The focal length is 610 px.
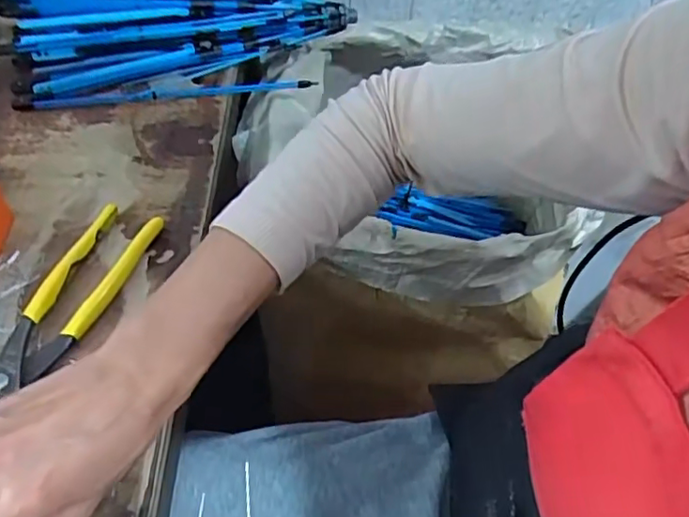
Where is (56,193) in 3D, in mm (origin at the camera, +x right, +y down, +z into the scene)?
(-214, -47, 444)

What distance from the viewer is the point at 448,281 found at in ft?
1.697

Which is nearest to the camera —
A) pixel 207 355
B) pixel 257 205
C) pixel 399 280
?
pixel 207 355

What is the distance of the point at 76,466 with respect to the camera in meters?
0.265

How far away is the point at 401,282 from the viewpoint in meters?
0.527

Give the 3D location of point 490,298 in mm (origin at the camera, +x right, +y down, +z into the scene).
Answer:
(128, 37, 540)

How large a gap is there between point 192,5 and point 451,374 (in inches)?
17.70

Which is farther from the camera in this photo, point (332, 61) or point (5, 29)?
point (332, 61)

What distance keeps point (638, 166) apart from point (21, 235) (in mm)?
383

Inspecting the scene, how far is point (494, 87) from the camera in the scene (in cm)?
34.3

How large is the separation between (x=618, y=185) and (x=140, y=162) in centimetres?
34.1

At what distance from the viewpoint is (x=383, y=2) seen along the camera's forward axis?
0.687 meters

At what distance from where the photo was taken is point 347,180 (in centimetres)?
36.1

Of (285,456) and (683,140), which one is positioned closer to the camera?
(683,140)

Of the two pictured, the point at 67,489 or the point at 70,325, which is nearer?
the point at 67,489

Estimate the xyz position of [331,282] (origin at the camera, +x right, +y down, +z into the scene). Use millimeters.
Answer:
(-13, 23, 560)

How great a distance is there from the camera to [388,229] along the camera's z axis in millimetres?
490

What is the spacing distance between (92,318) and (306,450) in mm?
170

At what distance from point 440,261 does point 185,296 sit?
0.240 m

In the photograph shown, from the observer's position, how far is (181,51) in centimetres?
52.0

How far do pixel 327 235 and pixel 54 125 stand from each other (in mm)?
275

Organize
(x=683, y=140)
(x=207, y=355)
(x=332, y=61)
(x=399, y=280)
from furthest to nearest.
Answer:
(x=332, y=61) > (x=399, y=280) > (x=207, y=355) > (x=683, y=140)

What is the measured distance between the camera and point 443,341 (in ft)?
2.105
